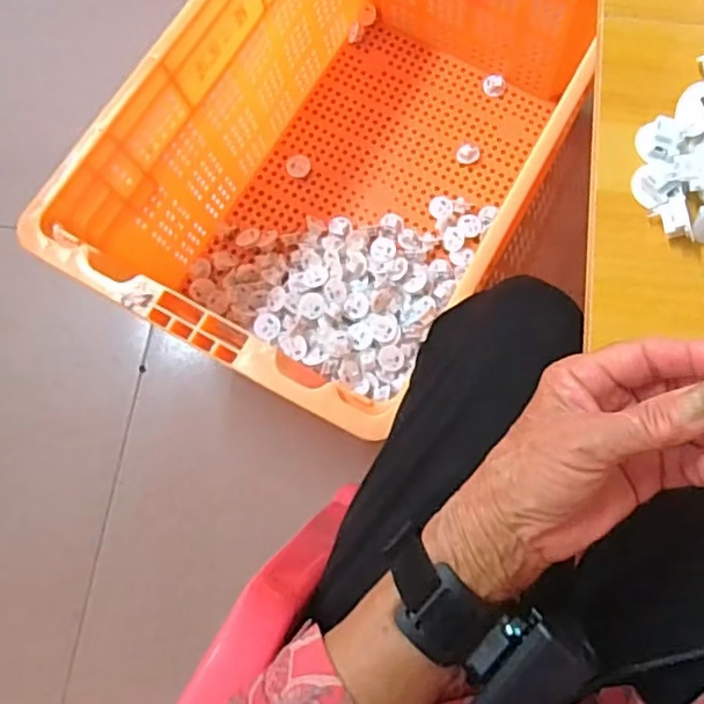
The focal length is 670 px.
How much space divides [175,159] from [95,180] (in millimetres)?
122

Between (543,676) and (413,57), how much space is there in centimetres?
87.9

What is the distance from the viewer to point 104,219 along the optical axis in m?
0.723

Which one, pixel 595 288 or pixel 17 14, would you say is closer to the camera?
pixel 595 288

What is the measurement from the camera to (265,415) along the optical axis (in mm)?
927

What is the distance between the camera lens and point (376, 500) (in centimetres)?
48.4

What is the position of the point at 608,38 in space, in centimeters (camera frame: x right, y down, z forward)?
(17.2, -21.1, 41.3)

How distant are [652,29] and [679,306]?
19.7 centimetres

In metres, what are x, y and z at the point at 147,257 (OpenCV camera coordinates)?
(-0.237, -0.115, 0.823)

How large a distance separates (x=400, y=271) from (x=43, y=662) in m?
0.633

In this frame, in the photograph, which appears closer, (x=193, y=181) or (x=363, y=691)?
(x=363, y=691)

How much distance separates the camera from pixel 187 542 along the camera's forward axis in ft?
2.990

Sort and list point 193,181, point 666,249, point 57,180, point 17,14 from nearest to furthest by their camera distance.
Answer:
point 666,249 < point 57,180 < point 193,181 < point 17,14

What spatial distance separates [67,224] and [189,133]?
0.587ft

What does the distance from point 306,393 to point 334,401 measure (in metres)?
0.024

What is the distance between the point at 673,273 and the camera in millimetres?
381

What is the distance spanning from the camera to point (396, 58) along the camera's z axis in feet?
3.167

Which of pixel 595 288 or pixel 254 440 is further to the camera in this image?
pixel 254 440

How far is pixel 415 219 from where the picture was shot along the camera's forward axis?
91.5 cm

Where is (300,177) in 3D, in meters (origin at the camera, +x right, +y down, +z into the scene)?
(-0.071, -0.248, 0.945)

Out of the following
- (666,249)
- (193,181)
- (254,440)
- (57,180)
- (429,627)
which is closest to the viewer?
(429,627)

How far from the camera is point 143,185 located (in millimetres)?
750

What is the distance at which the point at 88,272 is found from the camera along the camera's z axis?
0.624 meters
